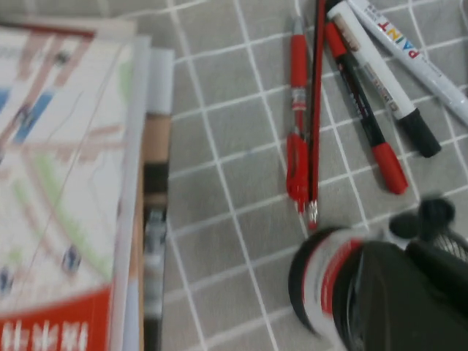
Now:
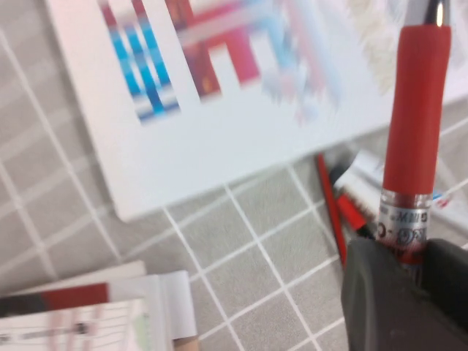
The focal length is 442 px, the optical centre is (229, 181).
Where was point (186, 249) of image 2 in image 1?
[178, 32]
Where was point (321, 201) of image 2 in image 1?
[312, 26]
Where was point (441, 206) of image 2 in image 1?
[412, 56]
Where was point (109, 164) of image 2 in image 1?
out of view
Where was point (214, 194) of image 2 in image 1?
out of view
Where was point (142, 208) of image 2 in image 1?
out of view
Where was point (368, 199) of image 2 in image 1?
[356, 33]
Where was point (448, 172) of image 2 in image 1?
[423, 34]
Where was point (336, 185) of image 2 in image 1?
[330, 12]
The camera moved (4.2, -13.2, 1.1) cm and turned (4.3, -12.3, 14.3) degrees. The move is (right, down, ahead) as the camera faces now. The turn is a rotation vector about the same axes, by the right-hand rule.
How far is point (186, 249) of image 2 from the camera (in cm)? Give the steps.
Match in image 1: (178, 32)
Lens distortion: small
Without the rotation = (178, 32) rotated by (-4.3, 12.3, -14.3) degrees = (242, 74)
Disparity in y = 74 − 249 = -175 px
Pixels from centre = 74 − 181 = -107 px
Depth = (focal length × move down − pixels from centre × move ahead) ÷ disparity = (442 × (-13.2) − (-107) × 1.1) ÷ (-175) = (-5834.4 − (-117.7)) ÷ (-175) = -5716.7 ÷ (-175) = 32.7 cm
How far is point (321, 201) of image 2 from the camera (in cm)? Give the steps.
Match in image 1: (312, 26)
Lens distortion: small
Without the rotation = (312, 26) rotated by (-4.3, 12.3, -14.3) degrees = (372, 27)
Disparity in y = 27 − 201 = -174 px
Pixels from centre = 27 − 181 = -154 px
Depth = (focal length × move down − pixels from centre × move ahead) ÷ disparity = (442 × (-13.2) − (-154) × 1.1) ÷ (-174) = (-5834.4 − (-169.4)) ÷ (-174) = -5665 ÷ (-174) = 32.6 cm
